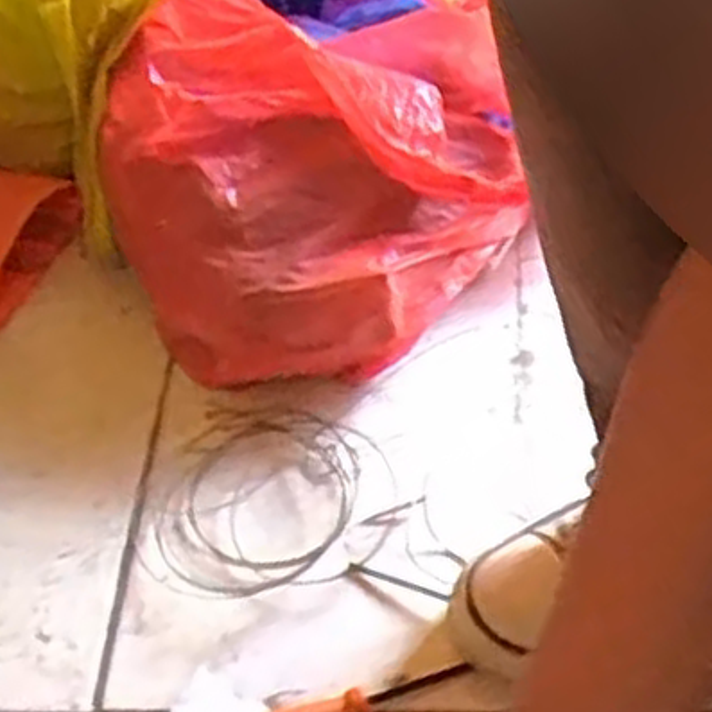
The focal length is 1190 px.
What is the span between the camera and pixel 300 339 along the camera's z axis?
64.0cm

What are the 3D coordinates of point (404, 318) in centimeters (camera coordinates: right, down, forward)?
(2.6, -2.1, 64.4)

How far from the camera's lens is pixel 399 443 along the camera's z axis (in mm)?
633

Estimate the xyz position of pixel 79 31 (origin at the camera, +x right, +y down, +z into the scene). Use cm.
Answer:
(-15.9, -18.7, 68.1)

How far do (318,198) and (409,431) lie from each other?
0.135 m

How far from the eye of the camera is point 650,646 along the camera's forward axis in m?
0.366

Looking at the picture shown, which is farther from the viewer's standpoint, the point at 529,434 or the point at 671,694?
the point at 529,434

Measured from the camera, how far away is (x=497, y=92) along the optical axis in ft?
2.213

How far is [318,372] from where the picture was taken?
663 millimetres

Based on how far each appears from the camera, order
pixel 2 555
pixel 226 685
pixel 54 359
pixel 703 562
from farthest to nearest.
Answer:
pixel 54 359, pixel 2 555, pixel 226 685, pixel 703 562

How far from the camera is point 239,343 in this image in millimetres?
644

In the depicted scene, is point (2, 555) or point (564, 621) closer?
point (564, 621)

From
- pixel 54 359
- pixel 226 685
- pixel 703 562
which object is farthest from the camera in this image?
pixel 54 359

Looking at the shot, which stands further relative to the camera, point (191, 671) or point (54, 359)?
point (54, 359)

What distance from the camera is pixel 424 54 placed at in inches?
26.07

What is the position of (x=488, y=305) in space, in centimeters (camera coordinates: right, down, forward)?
(7.9, -3.0, 70.5)

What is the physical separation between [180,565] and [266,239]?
0.173 meters

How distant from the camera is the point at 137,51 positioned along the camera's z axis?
0.656 meters

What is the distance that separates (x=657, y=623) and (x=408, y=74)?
387 mm

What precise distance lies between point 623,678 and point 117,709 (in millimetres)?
284

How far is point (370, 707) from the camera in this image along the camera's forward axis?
1.789 ft

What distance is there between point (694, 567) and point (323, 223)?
32.1 cm

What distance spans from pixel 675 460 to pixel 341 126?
33.5 cm
